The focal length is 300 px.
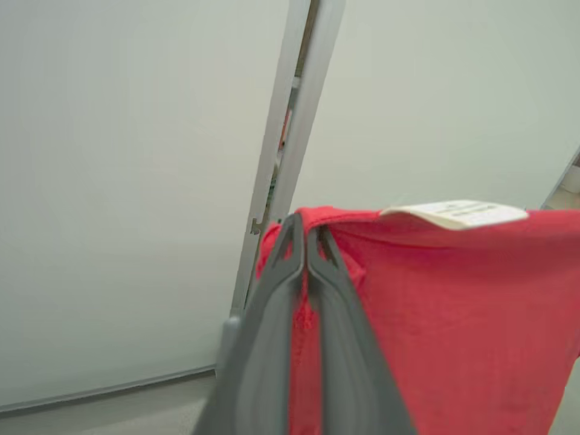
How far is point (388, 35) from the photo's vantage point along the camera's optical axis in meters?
0.482

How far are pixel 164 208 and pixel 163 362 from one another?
384mm

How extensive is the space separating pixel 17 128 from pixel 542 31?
986mm

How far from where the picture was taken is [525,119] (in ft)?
2.405

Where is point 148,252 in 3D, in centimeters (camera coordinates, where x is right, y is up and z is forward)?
(-24.4, -6.1, 51.1)

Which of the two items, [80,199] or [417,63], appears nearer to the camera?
[80,199]

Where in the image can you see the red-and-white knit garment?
(451, 302)

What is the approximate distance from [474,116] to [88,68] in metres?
0.739

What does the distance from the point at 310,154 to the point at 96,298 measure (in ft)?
1.501

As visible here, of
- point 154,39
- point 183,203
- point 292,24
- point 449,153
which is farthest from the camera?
point 449,153

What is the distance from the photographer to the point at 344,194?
61.9 centimetres

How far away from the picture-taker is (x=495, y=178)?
0.805m

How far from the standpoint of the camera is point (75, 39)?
335mm

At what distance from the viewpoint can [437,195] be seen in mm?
737

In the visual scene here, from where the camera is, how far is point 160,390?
0.650 metres

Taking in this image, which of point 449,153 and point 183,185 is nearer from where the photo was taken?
point 183,185

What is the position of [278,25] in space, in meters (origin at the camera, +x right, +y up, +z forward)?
(-0.017, 0.277, 0.413)

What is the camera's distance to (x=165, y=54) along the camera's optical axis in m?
0.378
